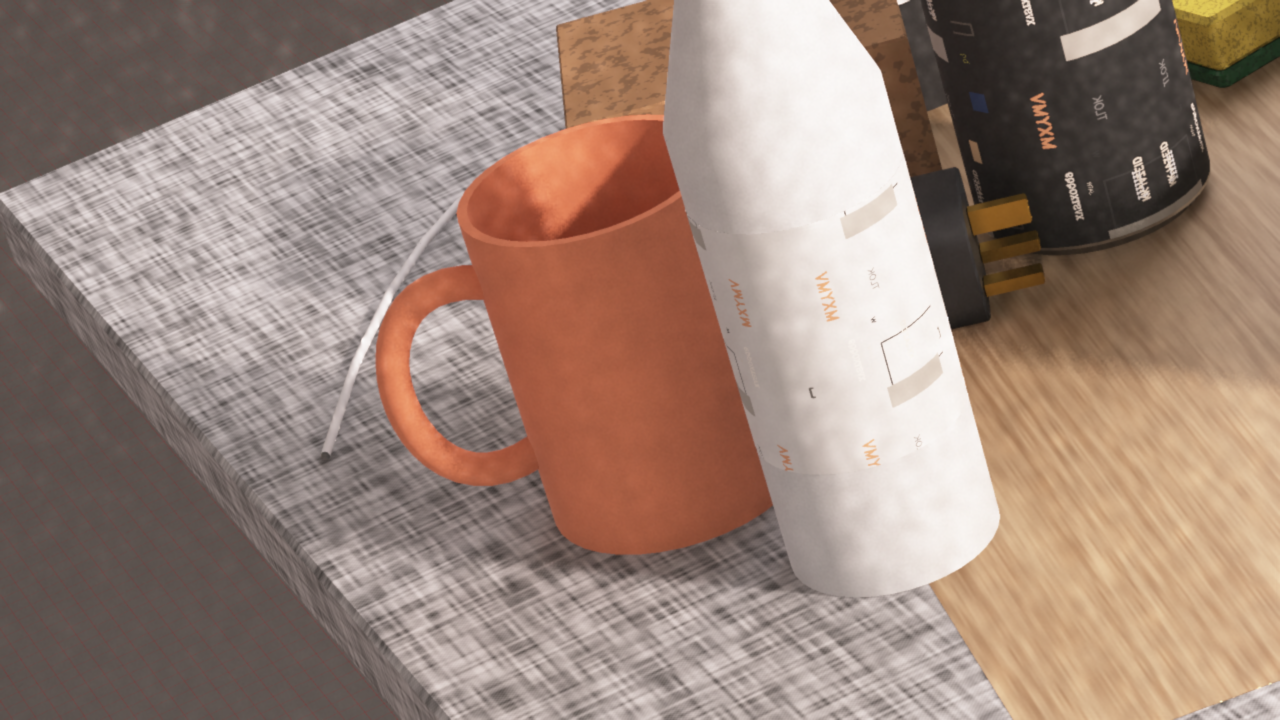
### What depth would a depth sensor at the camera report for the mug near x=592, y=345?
about 4.1 ft

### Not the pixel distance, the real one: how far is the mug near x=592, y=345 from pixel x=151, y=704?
about 6.3 ft

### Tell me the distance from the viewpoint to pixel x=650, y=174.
about 4.3 ft

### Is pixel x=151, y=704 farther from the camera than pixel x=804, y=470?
yep

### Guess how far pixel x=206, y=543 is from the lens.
about 10.9 ft

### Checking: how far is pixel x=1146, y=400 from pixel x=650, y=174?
about 0.5 ft

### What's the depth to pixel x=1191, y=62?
about 4.8 ft

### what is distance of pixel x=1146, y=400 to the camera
about 4.2 ft

